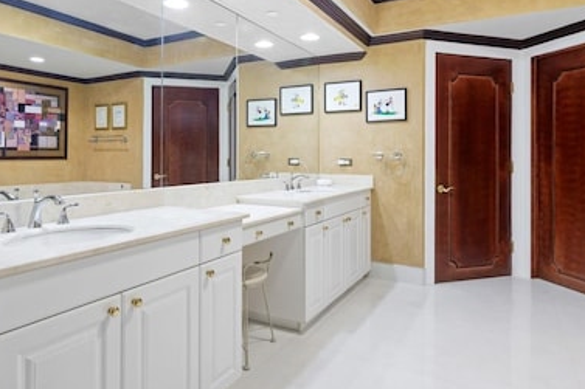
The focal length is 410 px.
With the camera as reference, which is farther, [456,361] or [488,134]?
[488,134]

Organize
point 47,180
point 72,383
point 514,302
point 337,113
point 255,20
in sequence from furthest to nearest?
point 337,113 → point 514,302 → point 255,20 → point 47,180 → point 72,383

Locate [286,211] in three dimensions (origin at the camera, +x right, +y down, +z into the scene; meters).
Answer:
(-0.04, 0.10, 2.61)

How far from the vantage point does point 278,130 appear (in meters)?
3.71

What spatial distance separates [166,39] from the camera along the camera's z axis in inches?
92.0

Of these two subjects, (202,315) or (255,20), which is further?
(255,20)

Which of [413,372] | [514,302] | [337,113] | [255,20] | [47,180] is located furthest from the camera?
[337,113]

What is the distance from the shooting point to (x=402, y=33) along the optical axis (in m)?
3.79

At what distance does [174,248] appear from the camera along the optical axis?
1648 millimetres

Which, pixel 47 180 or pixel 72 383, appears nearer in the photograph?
pixel 72 383

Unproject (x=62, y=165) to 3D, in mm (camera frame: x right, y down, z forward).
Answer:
(-1055, -141, 1843)

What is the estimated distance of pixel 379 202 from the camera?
4.09 m

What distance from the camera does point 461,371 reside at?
244 centimetres

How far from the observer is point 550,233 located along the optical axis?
403cm

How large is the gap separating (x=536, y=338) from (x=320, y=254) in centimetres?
154

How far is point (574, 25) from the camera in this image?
3518mm

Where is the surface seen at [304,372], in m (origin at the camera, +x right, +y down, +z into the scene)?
(0.07, 1.00, 2.40)

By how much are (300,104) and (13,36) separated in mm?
2657

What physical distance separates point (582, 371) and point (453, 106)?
2347mm

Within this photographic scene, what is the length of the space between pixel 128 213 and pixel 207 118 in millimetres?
979

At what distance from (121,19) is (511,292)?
150 inches

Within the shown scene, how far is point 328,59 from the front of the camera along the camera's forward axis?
4.16 m

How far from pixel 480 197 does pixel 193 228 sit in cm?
325
